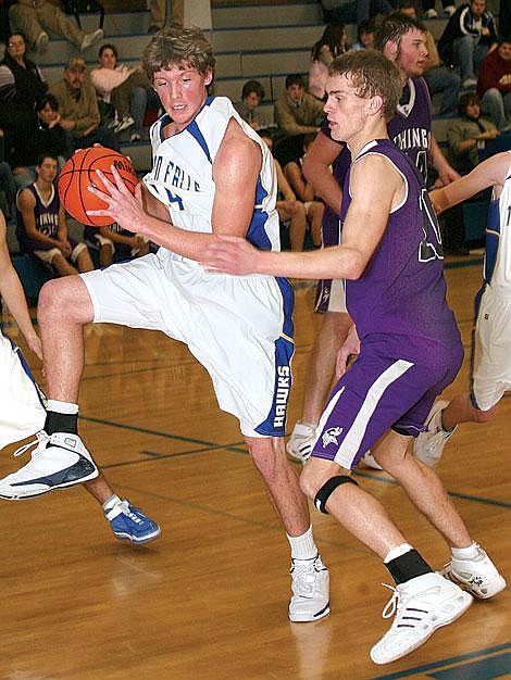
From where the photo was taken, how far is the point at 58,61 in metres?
14.2

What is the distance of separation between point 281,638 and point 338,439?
67 cm

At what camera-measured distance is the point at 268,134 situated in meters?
13.1

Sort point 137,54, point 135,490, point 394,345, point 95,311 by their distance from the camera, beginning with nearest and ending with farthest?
point 394,345 → point 95,311 → point 135,490 → point 137,54

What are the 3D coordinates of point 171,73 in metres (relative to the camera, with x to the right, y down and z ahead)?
(-0.28, -0.89, 4.14)

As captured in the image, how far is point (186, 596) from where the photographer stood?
4152 millimetres

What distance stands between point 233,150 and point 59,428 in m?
1.13

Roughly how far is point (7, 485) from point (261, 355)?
0.97 metres

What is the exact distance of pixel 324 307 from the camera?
596 centimetres

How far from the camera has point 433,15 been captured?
1644 cm

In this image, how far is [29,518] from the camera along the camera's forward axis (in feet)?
17.0

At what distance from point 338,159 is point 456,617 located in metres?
2.83

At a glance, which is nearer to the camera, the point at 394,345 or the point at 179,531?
the point at 394,345

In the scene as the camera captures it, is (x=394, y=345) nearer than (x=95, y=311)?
Yes

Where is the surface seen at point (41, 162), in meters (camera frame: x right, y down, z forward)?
(-1.98, -1.65, 11.56)

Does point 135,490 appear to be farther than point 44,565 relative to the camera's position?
Yes

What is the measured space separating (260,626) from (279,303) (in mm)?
1057

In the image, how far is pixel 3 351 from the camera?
4.23 m

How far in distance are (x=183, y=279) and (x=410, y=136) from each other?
174 centimetres

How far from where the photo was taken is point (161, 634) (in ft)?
12.5

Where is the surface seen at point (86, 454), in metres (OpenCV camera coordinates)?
(-0.59, 0.40, 4.35)

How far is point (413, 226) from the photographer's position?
11.8 ft

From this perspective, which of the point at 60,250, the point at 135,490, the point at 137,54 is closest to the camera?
the point at 135,490
